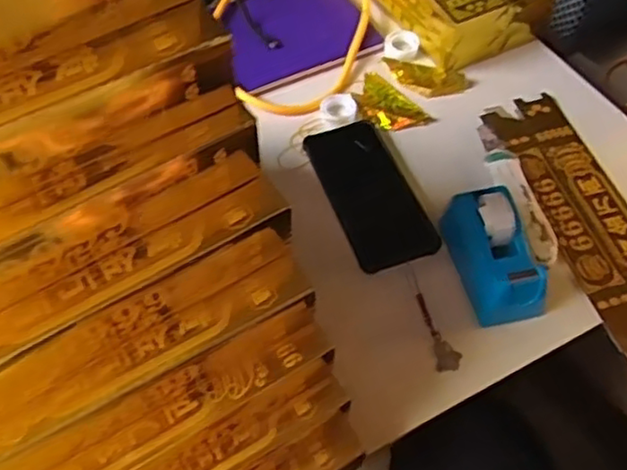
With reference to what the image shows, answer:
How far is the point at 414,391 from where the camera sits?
53.2 cm

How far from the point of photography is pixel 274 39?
0.749 meters

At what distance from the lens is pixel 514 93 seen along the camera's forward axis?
0.708m

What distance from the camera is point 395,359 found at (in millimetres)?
547

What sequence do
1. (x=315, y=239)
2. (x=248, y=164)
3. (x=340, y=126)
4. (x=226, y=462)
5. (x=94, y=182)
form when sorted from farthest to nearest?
(x=340, y=126) → (x=315, y=239) → (x=226, y=462) → (x=248, y=164) → (x=94, y=182)

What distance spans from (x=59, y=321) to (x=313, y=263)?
0.300 metres

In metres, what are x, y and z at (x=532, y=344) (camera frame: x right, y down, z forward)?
(0.181, 0.091, 0.553)

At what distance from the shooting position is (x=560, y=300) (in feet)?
1.884

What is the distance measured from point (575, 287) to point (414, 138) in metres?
0.213

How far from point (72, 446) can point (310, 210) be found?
0.325 metres

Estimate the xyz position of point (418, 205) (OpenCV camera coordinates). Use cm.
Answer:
(9.7, -2.7, 61.7)

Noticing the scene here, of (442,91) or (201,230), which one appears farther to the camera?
(442,91)

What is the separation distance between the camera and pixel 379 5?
2.581 ft

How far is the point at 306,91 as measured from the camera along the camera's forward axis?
2.311 ft

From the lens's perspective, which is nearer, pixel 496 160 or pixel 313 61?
pixel 496 160

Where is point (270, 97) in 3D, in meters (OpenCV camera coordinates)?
(-0.046, -0.147, 0.703)

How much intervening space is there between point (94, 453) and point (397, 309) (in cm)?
28.5

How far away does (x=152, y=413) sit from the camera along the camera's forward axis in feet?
1.226

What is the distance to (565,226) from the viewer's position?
24.13 inches

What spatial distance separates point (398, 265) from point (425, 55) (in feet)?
0.921

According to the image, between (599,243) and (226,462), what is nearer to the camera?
(226,462)

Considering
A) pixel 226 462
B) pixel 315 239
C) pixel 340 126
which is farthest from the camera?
pixel 340 126

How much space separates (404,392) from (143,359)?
25.3cm
